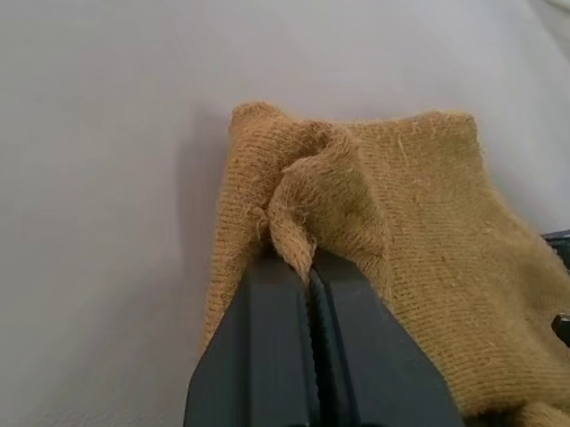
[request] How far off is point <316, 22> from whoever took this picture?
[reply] The camera is 18.7cm from point <316, 22>.
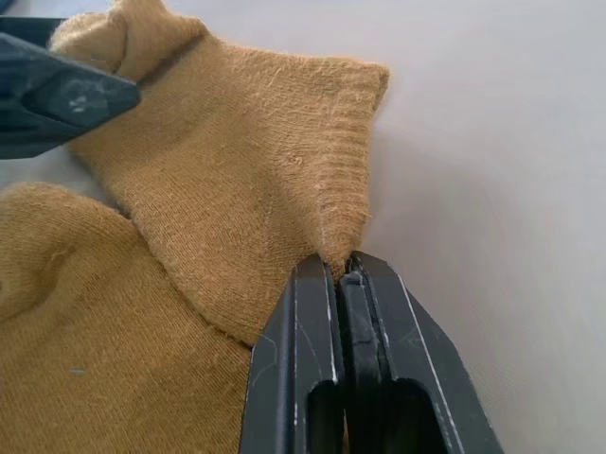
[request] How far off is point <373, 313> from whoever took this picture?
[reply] The camera is 6.7cm from point <373, 313>.
